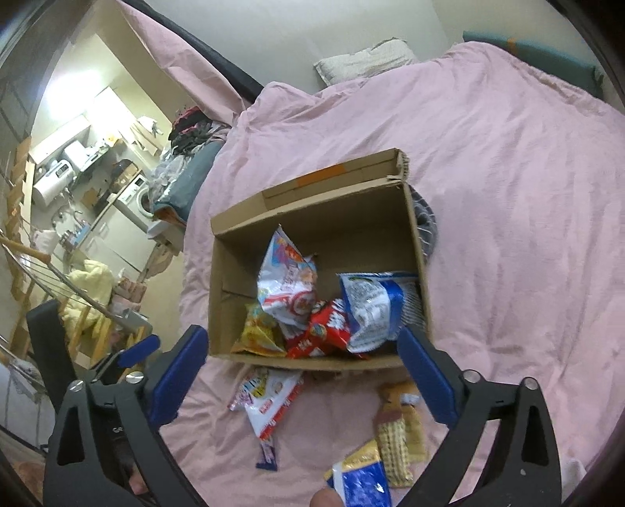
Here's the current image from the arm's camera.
the depth at the point at (346, 247)?
a) 21 cm b) 35 cm c) 13 cm
-> b
the depth at the point at (313, 91)?
a) 129 cm b) 259 cm
-> a
the depth at the point at (179, 113)?
a) 247 cm b) 117 cm c) 1104 cm d) 522 cm
-> b
